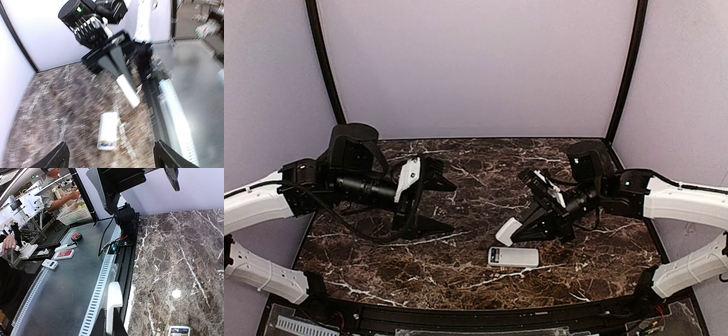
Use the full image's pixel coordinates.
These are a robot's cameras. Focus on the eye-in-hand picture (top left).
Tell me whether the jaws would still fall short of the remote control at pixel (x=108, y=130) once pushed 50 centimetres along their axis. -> No
